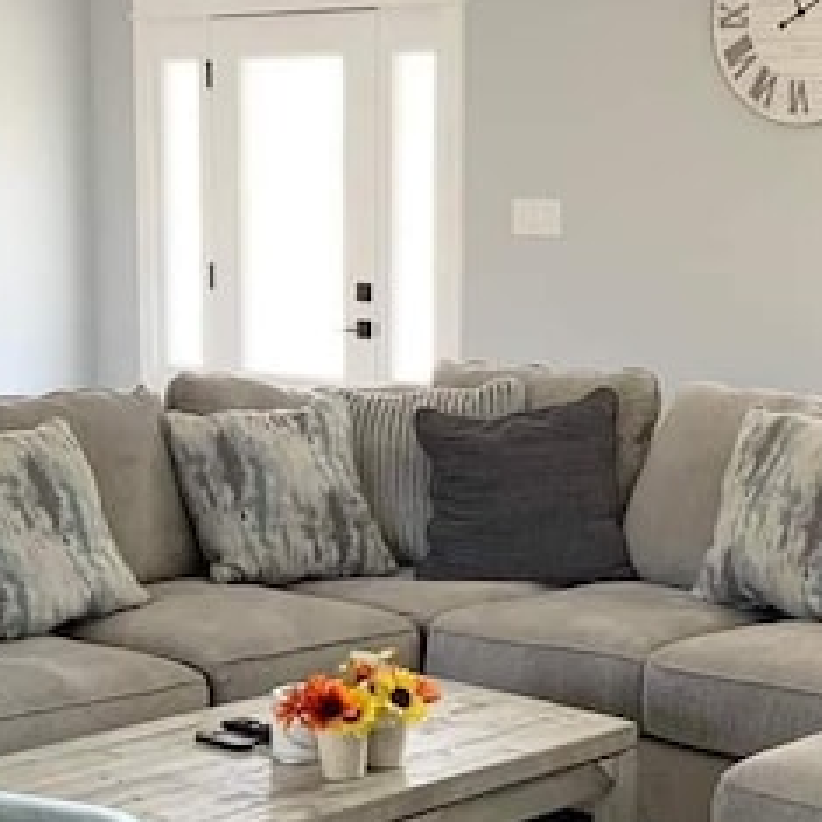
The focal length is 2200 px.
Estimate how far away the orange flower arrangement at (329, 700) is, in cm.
344.1
